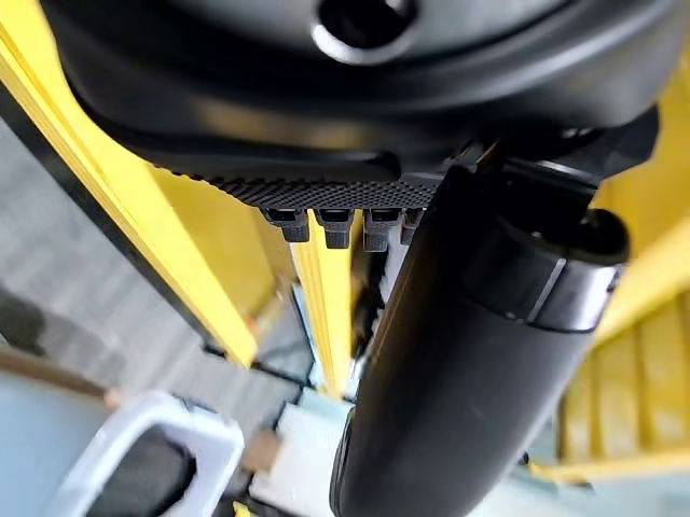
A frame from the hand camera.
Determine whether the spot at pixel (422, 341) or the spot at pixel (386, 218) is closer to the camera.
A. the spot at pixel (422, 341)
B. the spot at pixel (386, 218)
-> A.
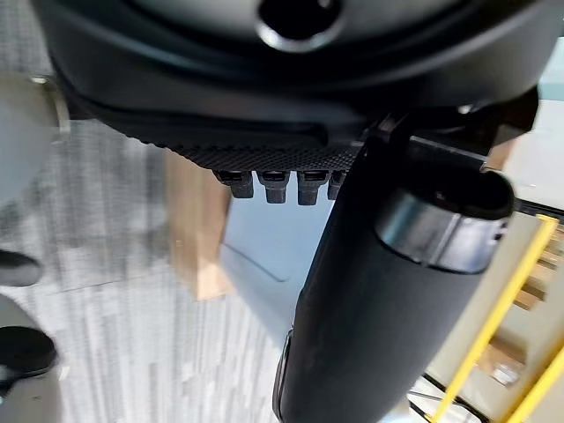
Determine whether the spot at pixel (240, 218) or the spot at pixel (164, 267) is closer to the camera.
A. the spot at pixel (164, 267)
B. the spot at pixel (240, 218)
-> B.
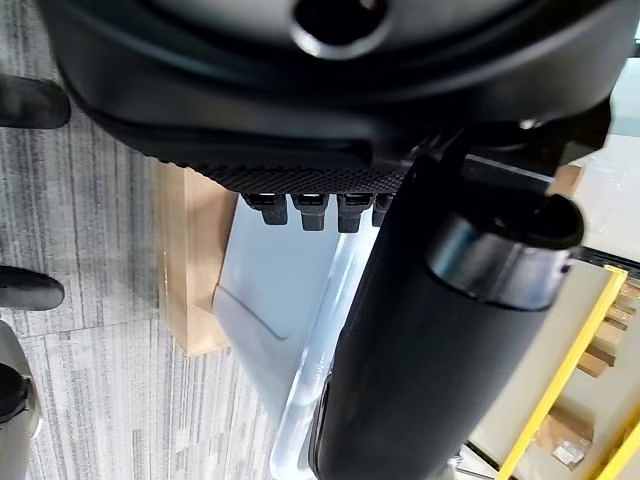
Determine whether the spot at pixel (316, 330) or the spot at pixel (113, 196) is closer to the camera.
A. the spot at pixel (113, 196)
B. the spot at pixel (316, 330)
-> B.
